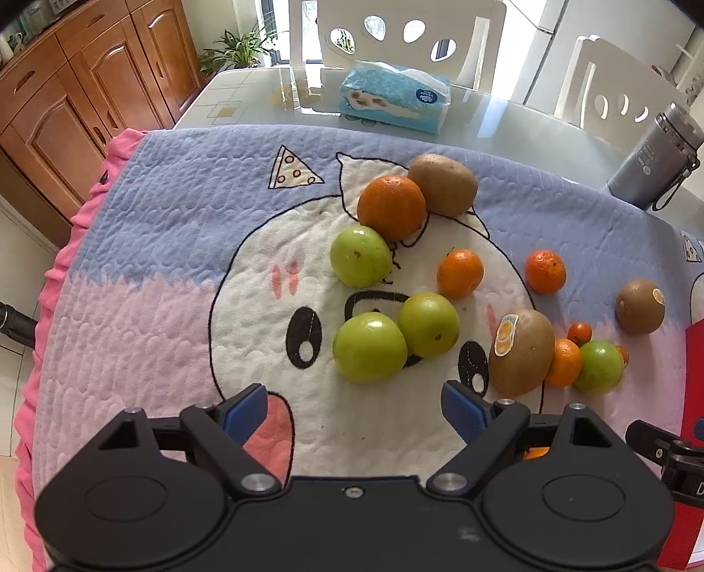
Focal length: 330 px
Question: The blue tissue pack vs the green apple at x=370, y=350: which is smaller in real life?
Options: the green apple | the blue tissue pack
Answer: the green apple

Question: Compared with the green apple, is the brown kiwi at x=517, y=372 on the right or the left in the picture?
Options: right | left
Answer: right

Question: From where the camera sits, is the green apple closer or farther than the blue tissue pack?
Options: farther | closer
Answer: closer

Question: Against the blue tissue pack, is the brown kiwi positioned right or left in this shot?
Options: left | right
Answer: right

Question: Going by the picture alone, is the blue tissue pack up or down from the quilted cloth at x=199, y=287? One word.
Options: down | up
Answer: up

